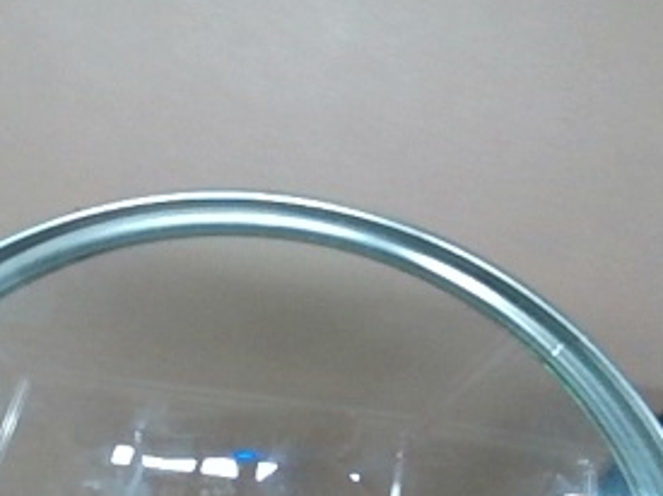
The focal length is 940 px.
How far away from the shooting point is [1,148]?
472mm

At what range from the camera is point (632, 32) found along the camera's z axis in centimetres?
48.0

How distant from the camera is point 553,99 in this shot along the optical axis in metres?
0.482

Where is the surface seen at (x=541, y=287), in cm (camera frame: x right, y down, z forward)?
(10.8, 2.1, 49.2)

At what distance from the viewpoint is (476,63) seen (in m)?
0.478

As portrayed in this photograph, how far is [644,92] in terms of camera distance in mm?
483

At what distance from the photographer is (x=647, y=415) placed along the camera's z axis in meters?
0.167

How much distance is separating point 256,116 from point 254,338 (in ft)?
0.407

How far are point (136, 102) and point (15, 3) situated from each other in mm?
77

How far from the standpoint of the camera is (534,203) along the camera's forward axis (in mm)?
487

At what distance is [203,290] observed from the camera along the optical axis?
409mm

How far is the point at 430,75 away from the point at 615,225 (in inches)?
4.83

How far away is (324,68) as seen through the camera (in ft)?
1.556

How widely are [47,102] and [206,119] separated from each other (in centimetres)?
8.1

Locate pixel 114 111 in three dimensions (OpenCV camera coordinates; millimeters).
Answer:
(-110, -68, 472)

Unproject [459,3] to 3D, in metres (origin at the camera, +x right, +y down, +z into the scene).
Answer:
(0.062, -0.120, 0.474)
